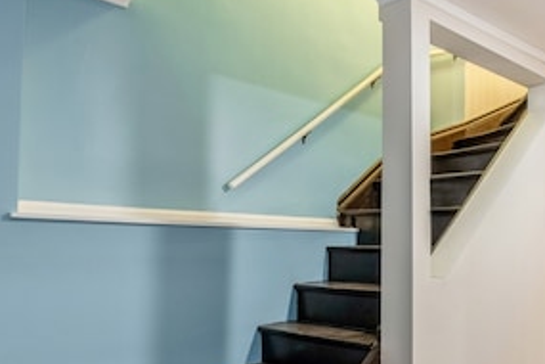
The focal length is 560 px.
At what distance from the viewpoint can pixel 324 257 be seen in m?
3.50

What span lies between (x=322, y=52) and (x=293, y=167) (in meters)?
0.81

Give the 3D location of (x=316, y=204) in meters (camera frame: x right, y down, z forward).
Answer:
(0.30, 0.15, 3.66)

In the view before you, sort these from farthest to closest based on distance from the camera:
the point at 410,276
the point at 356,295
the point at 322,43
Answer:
1. the point at 322,43
2. the point at 356,295
3. the point at 410,276

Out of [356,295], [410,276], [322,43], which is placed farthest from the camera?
[322,43]

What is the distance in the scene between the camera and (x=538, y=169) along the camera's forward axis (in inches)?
123

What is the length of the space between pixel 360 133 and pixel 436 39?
4.05 feet

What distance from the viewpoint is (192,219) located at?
300 centimetres

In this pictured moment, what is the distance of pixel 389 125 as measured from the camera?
261 centimetres

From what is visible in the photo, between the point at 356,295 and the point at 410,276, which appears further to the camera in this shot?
the point at 356,295

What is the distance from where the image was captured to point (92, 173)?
290 centimetres

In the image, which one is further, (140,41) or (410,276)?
(140,41)

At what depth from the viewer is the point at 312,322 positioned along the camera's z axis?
10.6 ft

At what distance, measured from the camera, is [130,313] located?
2785 millimetres

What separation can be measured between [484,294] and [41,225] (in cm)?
206

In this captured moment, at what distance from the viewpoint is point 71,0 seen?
2935mm

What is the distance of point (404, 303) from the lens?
2414 millimetres

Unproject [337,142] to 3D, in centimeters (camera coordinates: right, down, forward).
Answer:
(45, -25, 383)

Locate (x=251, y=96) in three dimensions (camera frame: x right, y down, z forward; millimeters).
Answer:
(-90, -471, 3446)

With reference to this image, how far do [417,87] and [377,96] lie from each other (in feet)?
5.24

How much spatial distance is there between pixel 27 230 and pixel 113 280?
408 millimetres

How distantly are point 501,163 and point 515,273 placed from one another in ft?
2.07
